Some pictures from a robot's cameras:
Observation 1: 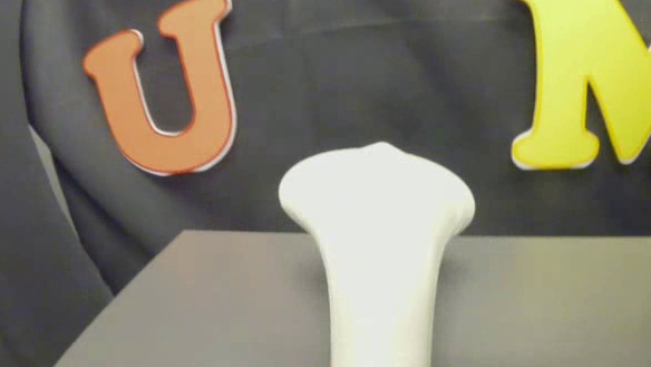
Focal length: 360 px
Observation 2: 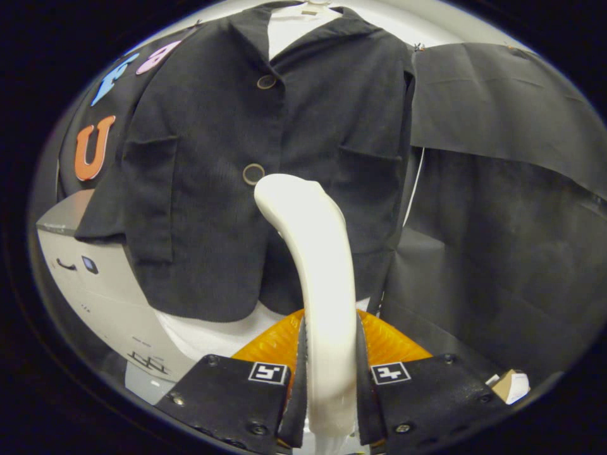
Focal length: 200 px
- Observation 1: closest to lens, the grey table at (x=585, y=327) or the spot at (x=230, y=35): The grey table at (x=585, y=327).
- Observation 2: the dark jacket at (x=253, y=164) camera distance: 20.2 cm.
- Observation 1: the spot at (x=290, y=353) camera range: 16.5 cm.
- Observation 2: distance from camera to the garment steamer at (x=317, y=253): 12.0 cm.
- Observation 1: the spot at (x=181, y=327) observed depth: 19.4 cm.
